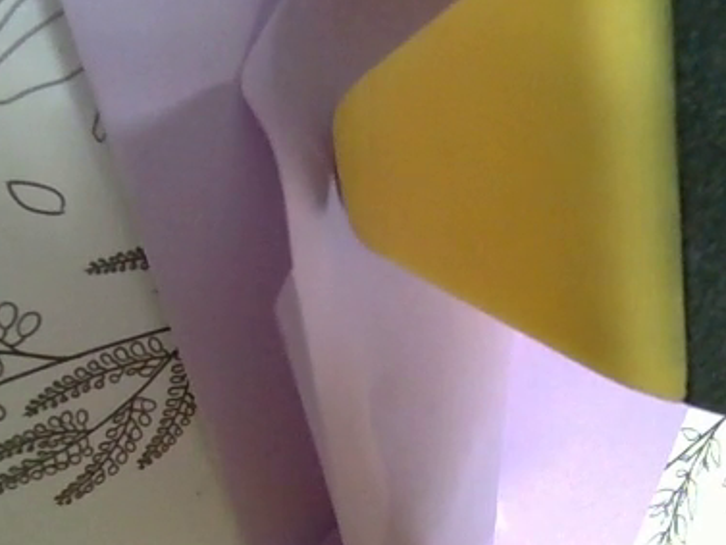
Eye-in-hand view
Of point <522, 441> and point <289, 162>, the lower depth value goes to point <289, 162>.
Of point <447, 189> and point <278, 455>, the lower depth value goes to point <447, 189>.
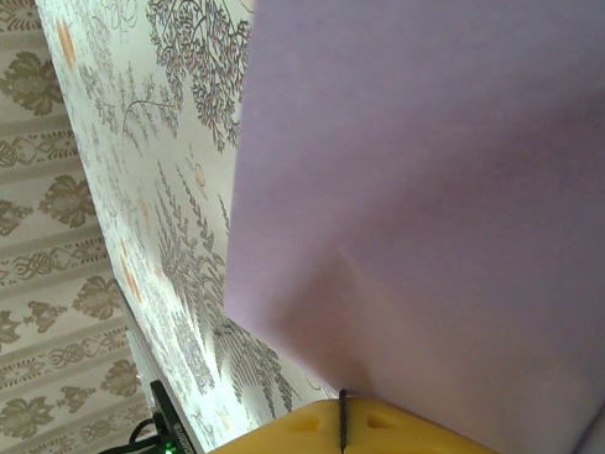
Of point <180, 85> and point <479, 262>, the lower depth value goes to point <479, 262>.
Of point <363, 286> and point <146, 223>, the lower depth value goes to point <363, 286>.
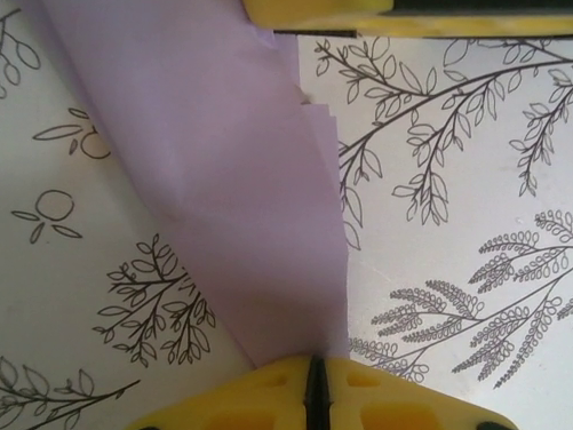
Of point <254, 408> and point <358, 137>, the lower depth value goes to point <254, 408>.
Of point <130, 227> and point <493, 406>, the lower depth value goes to point <130, 227>.
